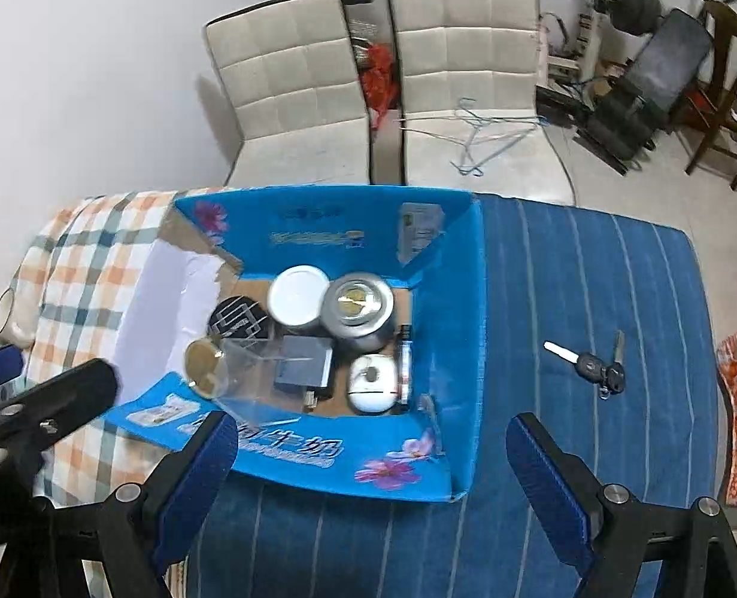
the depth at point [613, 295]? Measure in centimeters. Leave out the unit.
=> 35.3
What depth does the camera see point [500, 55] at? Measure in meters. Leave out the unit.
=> 0.787
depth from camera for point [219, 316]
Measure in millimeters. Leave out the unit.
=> 378
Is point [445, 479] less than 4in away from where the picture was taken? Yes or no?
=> No.
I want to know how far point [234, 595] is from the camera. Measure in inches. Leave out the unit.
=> 10.8
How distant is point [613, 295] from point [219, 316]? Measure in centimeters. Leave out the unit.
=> 44.1
